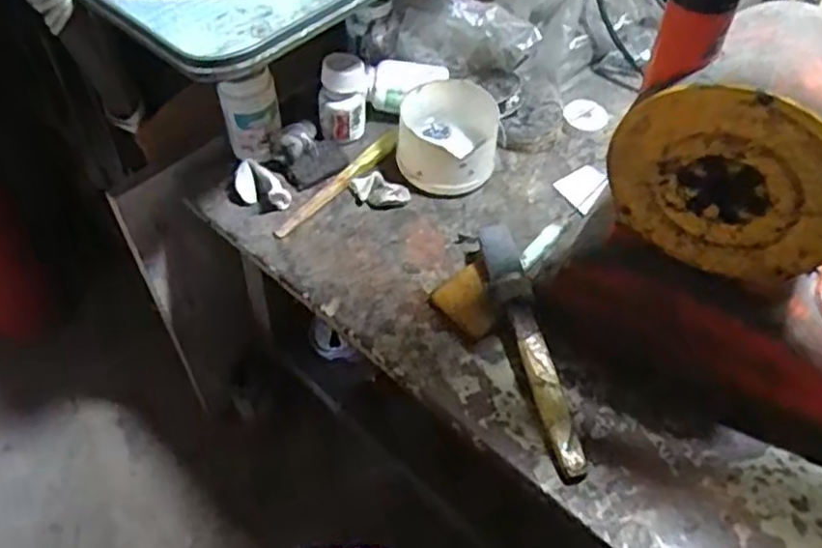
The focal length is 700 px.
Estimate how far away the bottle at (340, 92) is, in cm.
64.7
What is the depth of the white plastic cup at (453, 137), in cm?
62.4
